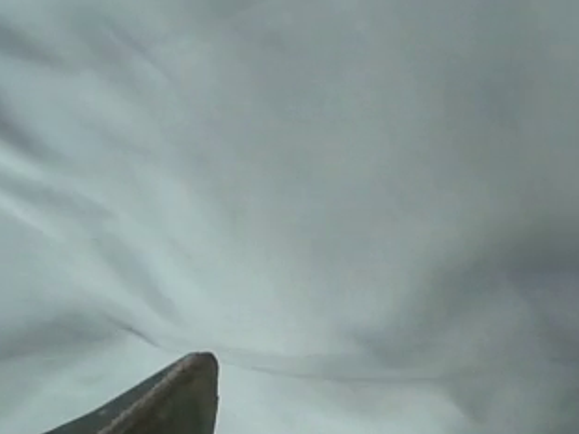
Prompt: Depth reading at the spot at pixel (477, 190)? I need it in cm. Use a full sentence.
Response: The spot at pixel (477, 190) lies at roughly 27.1 cm from the camera.

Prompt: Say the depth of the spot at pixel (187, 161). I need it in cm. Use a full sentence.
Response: The camera sees the spot at pixel (187, 161) at a depth of 29.4 cm.

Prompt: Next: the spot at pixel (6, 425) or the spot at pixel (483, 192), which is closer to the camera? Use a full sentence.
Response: Looking at the spot at pixel (6, 425) and the spot at pixel (483, 192), the camera sits closer to the spot at pixel (483, 192).

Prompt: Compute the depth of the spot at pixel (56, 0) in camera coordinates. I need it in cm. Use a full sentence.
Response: In this image, the depth of the spot at pixel (56, 0) is roughly 28.9 cm.

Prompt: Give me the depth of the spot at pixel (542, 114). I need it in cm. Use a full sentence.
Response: The spot at pixel (542, 114) is at a depth of 25.9 cm.

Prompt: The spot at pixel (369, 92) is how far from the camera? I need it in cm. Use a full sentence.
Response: From the lens, the spot at pixel (369, 92) is about 27.2 cm away.

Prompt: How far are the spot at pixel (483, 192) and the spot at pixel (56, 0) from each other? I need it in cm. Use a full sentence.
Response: The straight-line distance between the spot at pixel (483, 192) and the spot at pixel (56, 0) is 17.2 cm.

